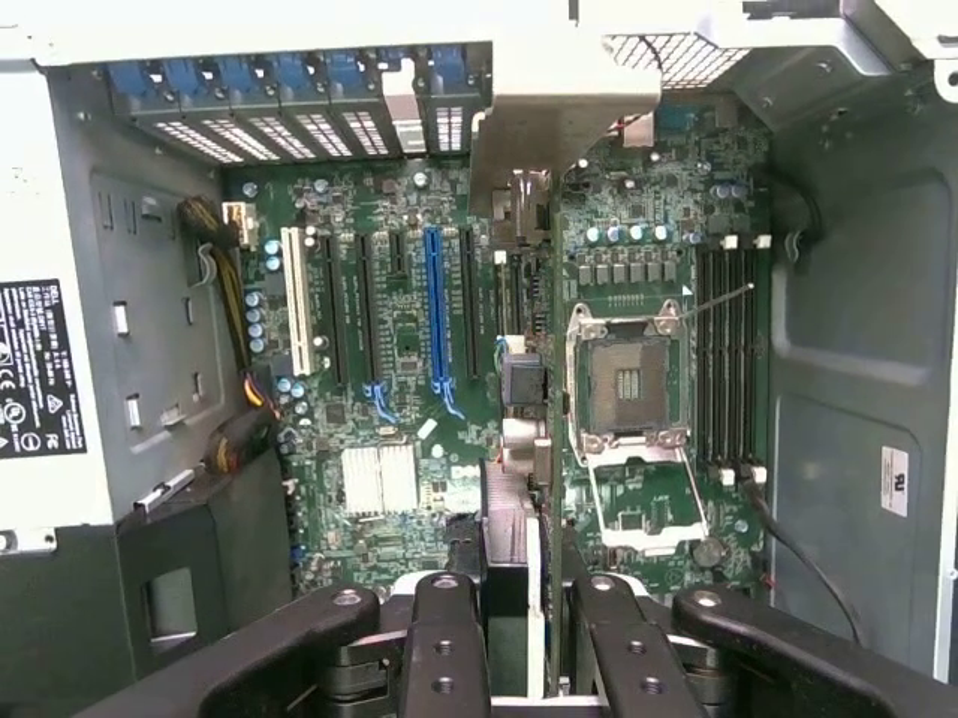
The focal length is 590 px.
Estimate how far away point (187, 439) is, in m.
0.285
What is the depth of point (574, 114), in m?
0.087
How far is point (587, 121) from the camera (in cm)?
9.0
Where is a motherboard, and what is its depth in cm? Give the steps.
Position in the image: (394, 314)
Edges: (253, 356), (765, 348)
Apparent size = √((765 - 253)² + (356 - 348)²) = 512 px
Physical size ≈ 31.6 cm
Depth = focal length · physical size / apparent size = 590 · 31.6 / 512 = 36.4 cm
